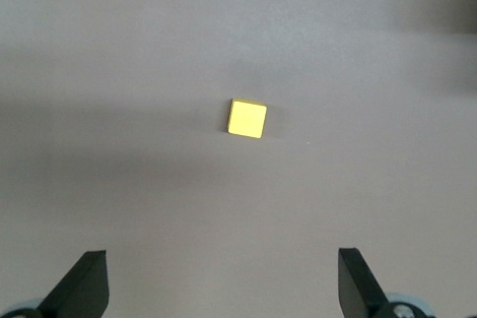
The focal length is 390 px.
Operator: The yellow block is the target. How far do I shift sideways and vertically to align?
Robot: right 0.5 in; up 0.4 in
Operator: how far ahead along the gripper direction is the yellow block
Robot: 16.8 in
